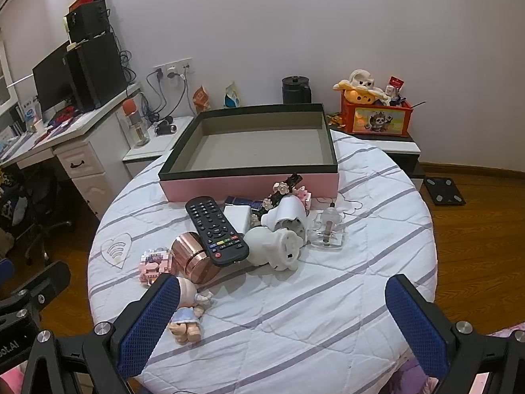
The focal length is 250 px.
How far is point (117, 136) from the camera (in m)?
1.01
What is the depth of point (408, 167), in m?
1.06
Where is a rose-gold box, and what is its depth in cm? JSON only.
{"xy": [231, 152], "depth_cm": 47.4}
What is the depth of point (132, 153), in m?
1.09
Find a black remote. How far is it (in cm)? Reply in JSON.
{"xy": [226, 247], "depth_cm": 27.0}
